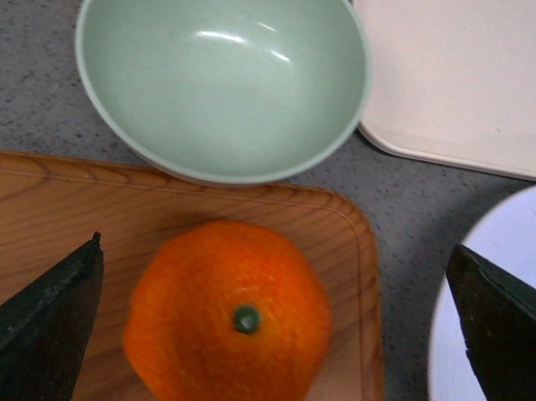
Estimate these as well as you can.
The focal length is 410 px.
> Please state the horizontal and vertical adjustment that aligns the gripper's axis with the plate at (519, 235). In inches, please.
Move 5.4 inches right and 2.5 inches down.
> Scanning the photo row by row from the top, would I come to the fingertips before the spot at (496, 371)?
Yes.
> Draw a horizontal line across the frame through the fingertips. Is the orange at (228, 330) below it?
Yes.
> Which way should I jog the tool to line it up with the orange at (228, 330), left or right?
Pretty sure it's left.
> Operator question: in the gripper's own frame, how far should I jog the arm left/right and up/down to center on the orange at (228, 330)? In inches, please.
Move 0.5 inches left and 1.3 inches down.
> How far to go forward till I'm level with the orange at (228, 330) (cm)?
About 0.5 centimetres.
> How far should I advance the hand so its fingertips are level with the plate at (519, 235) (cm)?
About 9.0 centimetres.
